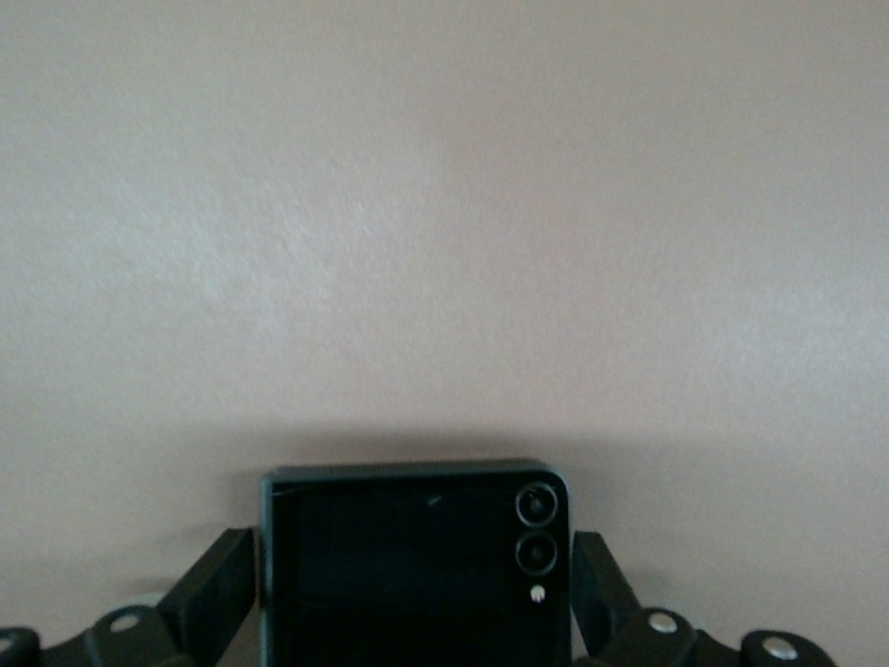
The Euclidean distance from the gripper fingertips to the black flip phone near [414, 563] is 28 mm.
